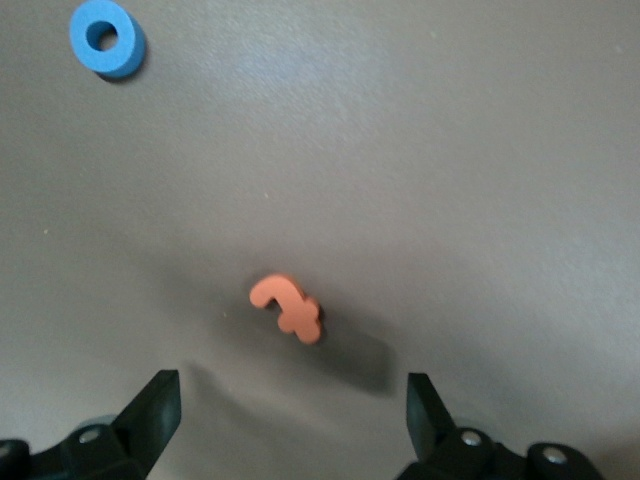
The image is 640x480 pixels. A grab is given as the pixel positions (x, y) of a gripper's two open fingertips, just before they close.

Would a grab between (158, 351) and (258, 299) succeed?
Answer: No

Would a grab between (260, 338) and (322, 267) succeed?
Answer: Yes

